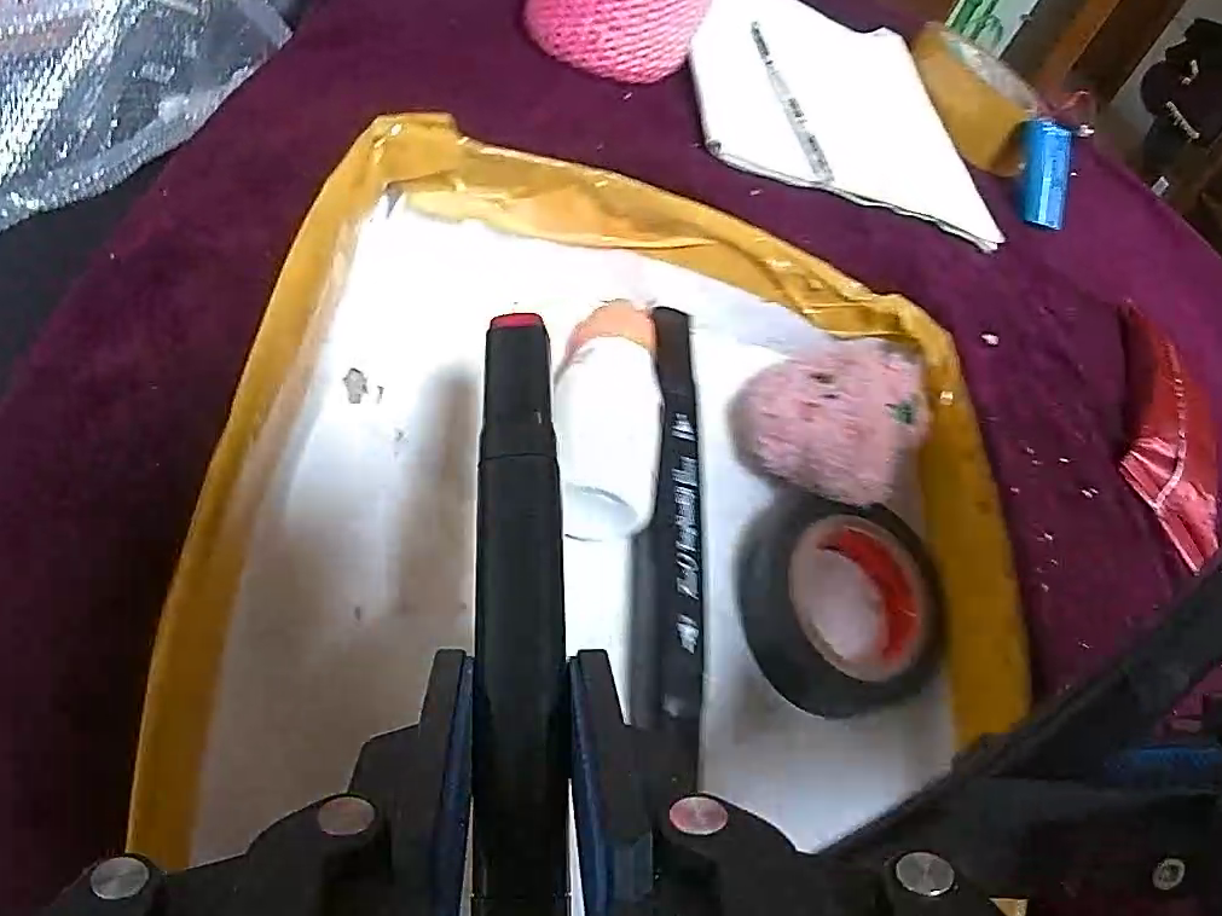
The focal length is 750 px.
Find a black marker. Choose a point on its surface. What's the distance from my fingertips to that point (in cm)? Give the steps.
Where the fingertips would meet: at (518, 679), depth: about 13.1 cm
Black marker: at (516, 596), depth: about 11.8 cm
Forward = object depth - fingertip depth = 11.8 - 13.1 = -1.3 cm
Right of the fingertips: about 0.0 cm
Down from the fingertips: about -1.7 cm
Distance = sqrt(forward^2 + right^2 + down^2) = sqrt((-1.3)^2 + 0.0^2 + (-1.7)^2) = 2.1 cm
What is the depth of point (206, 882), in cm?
7.1
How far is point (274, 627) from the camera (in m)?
0.146
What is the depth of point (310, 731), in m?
0.139
